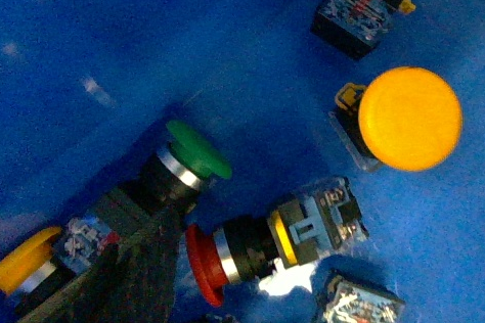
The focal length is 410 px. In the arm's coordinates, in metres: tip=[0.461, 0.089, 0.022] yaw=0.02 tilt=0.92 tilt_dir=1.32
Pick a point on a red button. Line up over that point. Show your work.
Red button: pixel (243, 251)
Going straight down, the gripper lands at: (253, 239)
Error right in the picture ≈ -0.005 m
Error up in the picture ≈ -0.005 m
Picture right, in the arm's axes = (cos(yaw), sin(yaw)) = (cos(0.02), sin(0.02)) = (1.000, 0.020)
Picture up, in the arm's axes = (-sin(yaw), cos(yaw)) = (-0.020, 1.000)
Move = error right × picture right + error up × picture up = -0.005 × (1.000, 0.020) + (-0.005) × (-0.020, 1.000) = (-0.005, -0.005) m
Goal = tip + move = (0.461, 0.089) + (-0.005, -0.005) = (0.456, 0.084) m
Length of the move = √((-0.005)² + (-0.005)²) = 0.007 m
Lined up before moving (within 0.02 m)? 0.007 < 0.02, so yes
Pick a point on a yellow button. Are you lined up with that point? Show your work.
Yellow button: pixel (409, 118)
Going straight down, the gripper lands at: (253, 239)
Error right in the picture ≈ 0.036 m
Error up in the picture ≈ 0.038 m
Picture right, in the arm's axes = (cos(yaw), sin(yaw)) = (cos(0.02), sin(0.02)) = (1.000, 0.020)
Picture up, in the arm's axes = (-sin(yaw), cos(yaw)) = (-0.020, 1.000)
Move = error right × picture right + error up × picture up = 0.036 × (1.000, 0.020) + 0.038 × (-0.020, 1.000) = (0.035, 0.039) m
Goal = tip + move = (0.461, 0.089) + (0.035, 0.039) = (0.496, 0.128) m
Length of the move = √(0.035² + 0.039²) = 0.052 m
Lined up (within 0.02 m)? 0.052 ≥ 0.02, so no
